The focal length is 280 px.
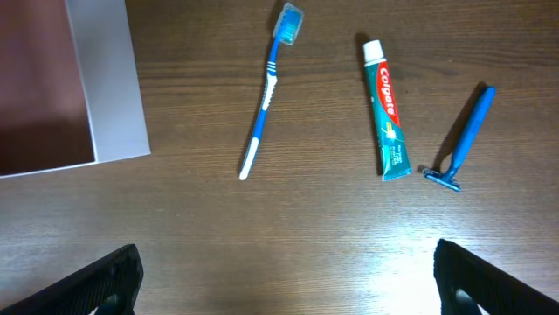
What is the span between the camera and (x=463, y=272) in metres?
0.08

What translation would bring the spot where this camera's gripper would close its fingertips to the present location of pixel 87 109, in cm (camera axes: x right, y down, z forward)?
(-15.4, -7.3, 13.4)

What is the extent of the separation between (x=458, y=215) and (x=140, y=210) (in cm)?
36.8

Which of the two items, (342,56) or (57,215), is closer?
(342,56)

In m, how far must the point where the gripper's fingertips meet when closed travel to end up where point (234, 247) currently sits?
0.25

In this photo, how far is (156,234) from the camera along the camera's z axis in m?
0.34

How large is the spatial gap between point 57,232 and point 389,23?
45.6 cm

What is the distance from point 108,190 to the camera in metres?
0.33

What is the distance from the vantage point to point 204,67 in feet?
1.03

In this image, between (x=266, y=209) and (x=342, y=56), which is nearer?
(x=342, y=56)

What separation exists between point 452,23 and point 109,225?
0.45 metres

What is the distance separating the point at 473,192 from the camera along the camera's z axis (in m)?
0.32

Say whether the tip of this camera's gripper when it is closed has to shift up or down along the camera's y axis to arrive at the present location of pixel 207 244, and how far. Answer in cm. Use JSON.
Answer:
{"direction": "down", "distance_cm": 6.9}

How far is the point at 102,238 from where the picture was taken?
34.0 cm

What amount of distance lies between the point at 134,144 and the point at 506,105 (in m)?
0.40

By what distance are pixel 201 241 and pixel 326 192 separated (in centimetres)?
15.8

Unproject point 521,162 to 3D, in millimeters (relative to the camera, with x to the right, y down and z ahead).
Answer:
(269, 6, 309)

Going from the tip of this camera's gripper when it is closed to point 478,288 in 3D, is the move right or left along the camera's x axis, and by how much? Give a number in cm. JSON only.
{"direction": "right", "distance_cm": 5.1}

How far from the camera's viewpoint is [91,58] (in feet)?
0.79

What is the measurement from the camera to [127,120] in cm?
28.5

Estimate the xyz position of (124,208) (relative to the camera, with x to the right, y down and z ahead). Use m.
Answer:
(-0.181, 0.062, 0.335)

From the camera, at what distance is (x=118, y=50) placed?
0.937ft

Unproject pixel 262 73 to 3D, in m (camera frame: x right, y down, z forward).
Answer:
(-0.016, -0.091, 0.312)

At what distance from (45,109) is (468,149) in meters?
0.47
